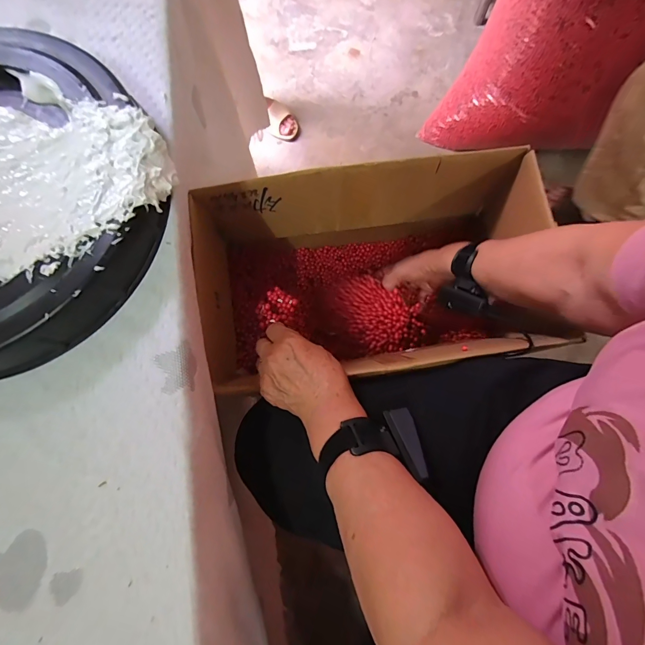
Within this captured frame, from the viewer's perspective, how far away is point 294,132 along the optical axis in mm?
1136

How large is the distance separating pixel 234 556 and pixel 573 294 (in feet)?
1.284

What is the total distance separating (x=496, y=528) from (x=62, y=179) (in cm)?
41.2

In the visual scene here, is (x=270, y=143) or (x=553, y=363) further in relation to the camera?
(x=270, y=143)

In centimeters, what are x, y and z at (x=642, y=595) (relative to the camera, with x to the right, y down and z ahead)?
(13.7, 11.7, 15.5)

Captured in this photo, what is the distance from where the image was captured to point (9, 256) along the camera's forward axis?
25.5 cm

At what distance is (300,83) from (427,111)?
1.419 ft

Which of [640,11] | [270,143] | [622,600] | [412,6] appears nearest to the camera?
[622,600]

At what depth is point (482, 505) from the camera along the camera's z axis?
30.5cm

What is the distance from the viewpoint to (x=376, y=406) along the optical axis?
414 millimetres

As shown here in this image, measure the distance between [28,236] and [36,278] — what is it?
1.57 inches

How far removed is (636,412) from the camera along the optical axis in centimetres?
18.8

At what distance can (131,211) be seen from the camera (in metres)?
0.256

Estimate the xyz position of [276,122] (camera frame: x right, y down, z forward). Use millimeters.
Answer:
(-144, -620, 1126)

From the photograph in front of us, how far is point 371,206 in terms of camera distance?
512 millimetres

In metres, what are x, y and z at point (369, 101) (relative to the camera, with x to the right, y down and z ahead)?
(0.156, -0.729, 1.198)

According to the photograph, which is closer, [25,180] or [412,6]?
[25,180]

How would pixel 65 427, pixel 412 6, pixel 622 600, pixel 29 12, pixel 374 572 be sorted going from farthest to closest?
1. pixel 412 6
2. pixel 29 12
3. pixel 65 427
4. pixel 374 572
5. pixel 622 600

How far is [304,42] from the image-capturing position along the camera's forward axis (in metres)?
1.251

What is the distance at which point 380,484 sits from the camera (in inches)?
10.71

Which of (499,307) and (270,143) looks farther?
(270,143)

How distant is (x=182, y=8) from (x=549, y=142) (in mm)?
1038

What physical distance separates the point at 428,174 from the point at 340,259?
0.808ft
